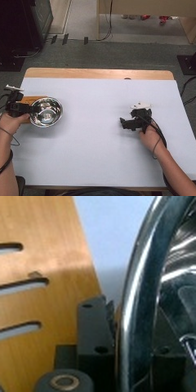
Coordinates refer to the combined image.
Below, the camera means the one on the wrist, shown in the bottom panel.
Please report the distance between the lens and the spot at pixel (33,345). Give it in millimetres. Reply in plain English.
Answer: 128 millimetres from the camera.
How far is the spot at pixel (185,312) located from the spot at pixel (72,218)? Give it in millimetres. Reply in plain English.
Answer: About 59 millimetres apart.
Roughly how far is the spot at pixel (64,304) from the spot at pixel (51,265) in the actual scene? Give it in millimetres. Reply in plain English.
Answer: Looks like 16 millimetres.
